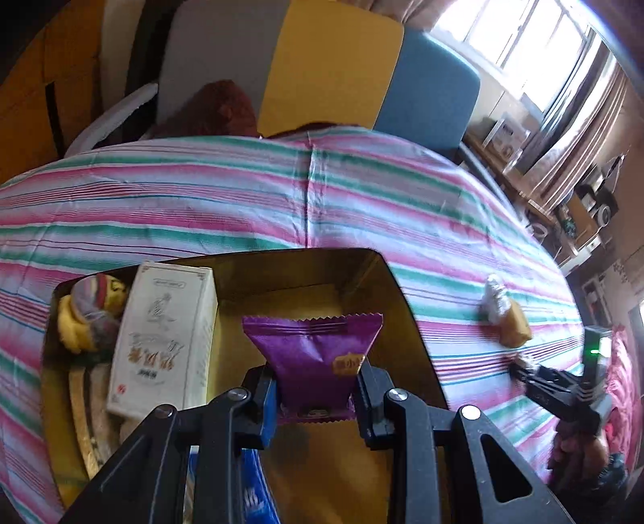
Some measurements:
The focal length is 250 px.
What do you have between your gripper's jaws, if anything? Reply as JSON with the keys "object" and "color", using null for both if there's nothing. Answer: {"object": "snack packet", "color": "purple"}
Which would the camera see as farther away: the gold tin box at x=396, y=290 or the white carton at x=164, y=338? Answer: gold tin box
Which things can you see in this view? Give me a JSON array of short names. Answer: ["black gripper jaws", "purple packet", "gold box", "white carton", "yellow item in clear wrapping", "blue packet", "striped bedsheet", "grey, yellow and blue headboard", "window", "curtain", "second black gripper device", "hand"]
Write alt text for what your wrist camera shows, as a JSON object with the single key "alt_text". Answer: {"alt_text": "A black gripper at a purple packet above a gold box of packaged items on a striped bedsheet, with a multicoloured headboard and a bright window behind and a second gripper device held at the right."}
